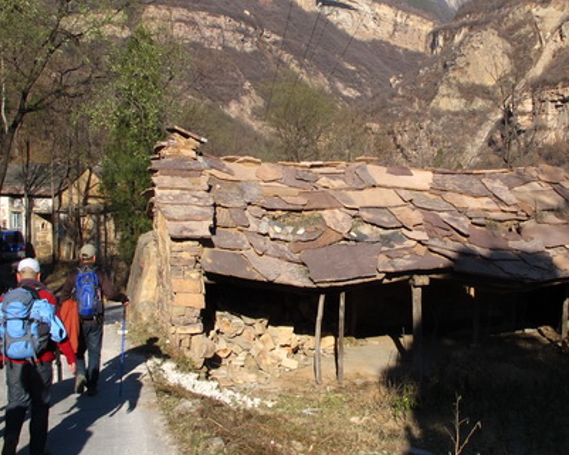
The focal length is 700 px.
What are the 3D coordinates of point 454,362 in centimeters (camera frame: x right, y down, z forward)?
(269, 212, 1089)

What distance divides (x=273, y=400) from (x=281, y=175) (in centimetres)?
385

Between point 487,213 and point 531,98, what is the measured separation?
143 ft

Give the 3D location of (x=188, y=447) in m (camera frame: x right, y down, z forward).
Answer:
(-0.93, 2.15, 7.02)

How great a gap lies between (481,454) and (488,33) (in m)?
59.8

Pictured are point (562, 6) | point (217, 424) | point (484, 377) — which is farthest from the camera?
point (562, 6)

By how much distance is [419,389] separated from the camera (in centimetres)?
950

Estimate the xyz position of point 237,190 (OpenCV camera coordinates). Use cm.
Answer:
(-71, -58, 1112)

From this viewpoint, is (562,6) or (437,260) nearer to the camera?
(437,260)

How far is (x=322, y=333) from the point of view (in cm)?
1192

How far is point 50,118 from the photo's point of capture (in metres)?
30.2

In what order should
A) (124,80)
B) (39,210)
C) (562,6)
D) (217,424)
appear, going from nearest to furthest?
(217,424) → (124,80) → (39,210) → (562,6)

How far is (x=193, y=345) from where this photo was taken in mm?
10271

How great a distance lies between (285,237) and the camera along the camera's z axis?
34.8 ft

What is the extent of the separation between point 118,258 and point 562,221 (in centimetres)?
1852

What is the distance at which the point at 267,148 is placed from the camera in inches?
1476

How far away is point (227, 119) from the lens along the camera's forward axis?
5297 cm

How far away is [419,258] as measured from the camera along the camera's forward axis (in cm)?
1028

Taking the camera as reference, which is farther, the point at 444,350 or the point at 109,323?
the point at 109,323

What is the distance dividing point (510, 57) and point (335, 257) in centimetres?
5433

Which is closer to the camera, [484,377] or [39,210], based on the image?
[484,377]

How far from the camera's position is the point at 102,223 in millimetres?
30201

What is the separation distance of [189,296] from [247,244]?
114 cm
